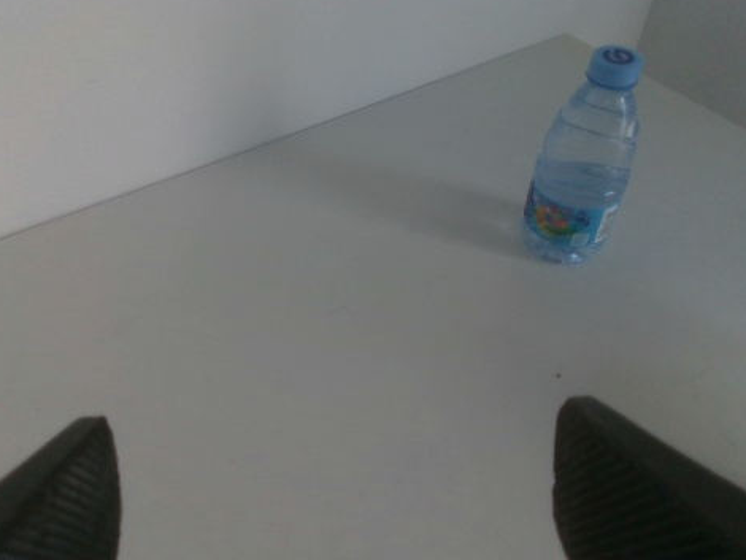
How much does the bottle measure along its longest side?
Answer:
15.9 cm
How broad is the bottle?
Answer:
6.0 cm
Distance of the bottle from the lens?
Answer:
48.8 cm
